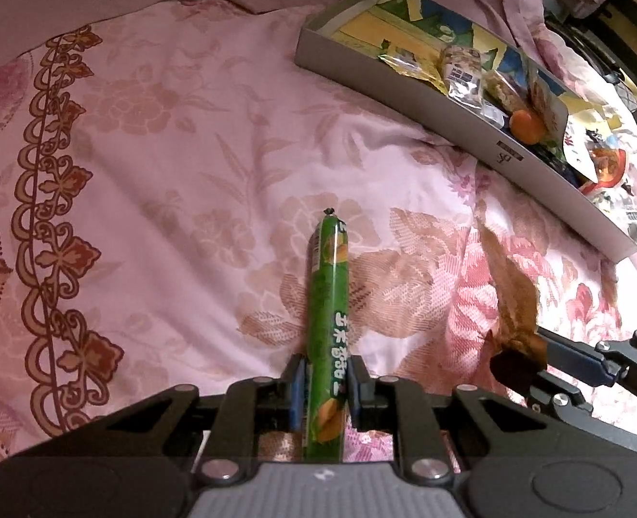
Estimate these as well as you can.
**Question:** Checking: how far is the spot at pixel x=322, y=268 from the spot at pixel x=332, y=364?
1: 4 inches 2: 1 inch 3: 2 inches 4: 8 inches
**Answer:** 3: 2 inches

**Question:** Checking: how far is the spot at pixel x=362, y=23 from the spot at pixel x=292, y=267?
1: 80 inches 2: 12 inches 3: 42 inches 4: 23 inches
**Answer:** 2: 12 inches

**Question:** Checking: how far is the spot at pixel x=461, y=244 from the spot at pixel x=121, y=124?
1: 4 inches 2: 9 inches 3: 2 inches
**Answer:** 2: 9 inches

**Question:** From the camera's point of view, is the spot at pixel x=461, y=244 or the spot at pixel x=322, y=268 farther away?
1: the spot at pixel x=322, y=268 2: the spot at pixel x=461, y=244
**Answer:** 2: the spot at pixel x=461, y=244

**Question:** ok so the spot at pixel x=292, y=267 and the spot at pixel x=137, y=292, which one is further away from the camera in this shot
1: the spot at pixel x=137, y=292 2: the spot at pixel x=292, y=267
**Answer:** 2: the spot at pixel x=292, y=267

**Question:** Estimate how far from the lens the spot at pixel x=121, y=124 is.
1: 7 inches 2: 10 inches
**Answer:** 1: 7 inches

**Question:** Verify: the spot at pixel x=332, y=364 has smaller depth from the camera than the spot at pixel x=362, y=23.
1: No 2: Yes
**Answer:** 2: Yes

